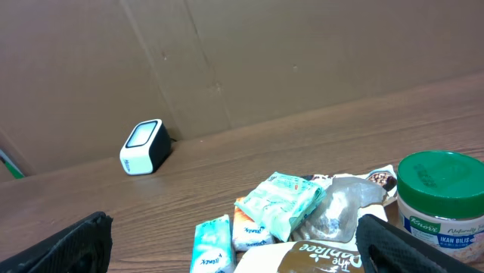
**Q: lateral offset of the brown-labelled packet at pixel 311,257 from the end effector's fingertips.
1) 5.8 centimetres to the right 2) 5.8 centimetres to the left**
1) 5.8 centimetres to the right

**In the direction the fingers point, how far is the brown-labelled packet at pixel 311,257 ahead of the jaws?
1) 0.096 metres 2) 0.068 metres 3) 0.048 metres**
2) 0.068 metres

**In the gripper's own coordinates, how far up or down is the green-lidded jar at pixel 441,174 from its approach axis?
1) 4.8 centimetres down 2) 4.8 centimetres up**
1) 4.8 centimetres down

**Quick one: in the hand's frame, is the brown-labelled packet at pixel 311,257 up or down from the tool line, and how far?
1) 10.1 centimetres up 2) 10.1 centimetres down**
2) 10.1 centimetres down

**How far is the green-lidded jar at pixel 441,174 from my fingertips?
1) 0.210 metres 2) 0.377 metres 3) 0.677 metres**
1) 0.210 metres

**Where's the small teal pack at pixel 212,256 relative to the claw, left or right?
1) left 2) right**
1) left

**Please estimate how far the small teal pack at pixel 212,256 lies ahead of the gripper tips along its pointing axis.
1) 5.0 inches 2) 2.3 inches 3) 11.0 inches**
1) 5.0 inches

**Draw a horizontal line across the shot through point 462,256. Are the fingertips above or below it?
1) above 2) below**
1) above

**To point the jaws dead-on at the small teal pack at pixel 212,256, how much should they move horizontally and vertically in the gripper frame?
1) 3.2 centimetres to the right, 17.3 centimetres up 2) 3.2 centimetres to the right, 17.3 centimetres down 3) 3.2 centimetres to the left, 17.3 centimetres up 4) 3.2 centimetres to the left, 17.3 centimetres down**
4) 3.2 centimetres to the left, 17.3 centimetres down

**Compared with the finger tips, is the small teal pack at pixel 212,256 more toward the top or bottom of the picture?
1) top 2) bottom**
2) bottom

